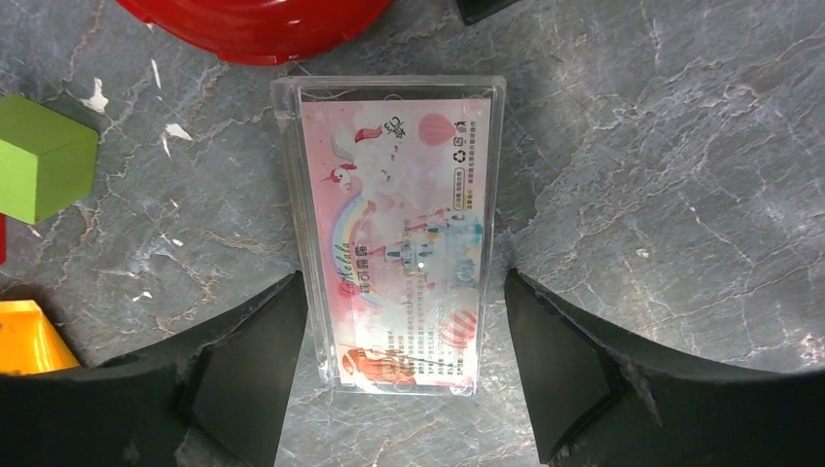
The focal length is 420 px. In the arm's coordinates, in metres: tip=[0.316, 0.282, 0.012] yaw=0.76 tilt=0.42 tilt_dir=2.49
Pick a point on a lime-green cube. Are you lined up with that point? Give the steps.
Lime-green cube: pixel (44, 156)
Spot straight below the gripper: (405, 282)
Error right in the image ~ -0.097 m
Error up in the image ~ 0.050 m
Image right, in the arm's axes = (cos(yaw), sin(yaw)) = (cos(0.76), sin(0.76)) = (0.725, 0.689)
Image up, in the arm's axes = (-sin(yaw), cos(yaw)) = (-0.689, 0.725)
Move = error right * image right + error up * image up = -0.097 * (0.725, 0.689) + 0.050 * (-0.689, 0.725) = (-0.105, -0.031) m
Target = tip + move = (0.316, 0.282) + (-0.105, -0.031) = (0.211, 0.251) m
Length of the move = sqrt((-0.105)**2 + (-0.031)**2) = 0.109 m
Lined up (within 0.02 m)? 0.109 >= 0.02, so no
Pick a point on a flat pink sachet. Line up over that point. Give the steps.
Flat pink sachet: pixel (399, 233)
Spot straight below the gripper: (405, 282)
Error right in the image ~ 0.000 m
Error up in the image ~ 0.025 m
Image right, in the arm's axes = (cos(yaw), sin(yaw)) = (cos(0.76), sin(0.76)) = (0.725, 0.689)
Image up, in the arm's axes = (-sin(yaw), cos(yaw)) = (-0.689, 0.725)
Move = error right * image right + error up * image up = 0.000 * (0.725, 0.689) + 0.025 * (-0.689, 0.725) = (-0.017, 0.018) m
Target = tip + move = (0.316, 0.282) + (-0.017, 0.018) = (0.299, 0.300) m
Length of the move = sqrt((-0.017)**2 + 0.018**2) = 0.025 m
Lined up before moving (within 0.02 m)? 0.025 >= 0.02, so no
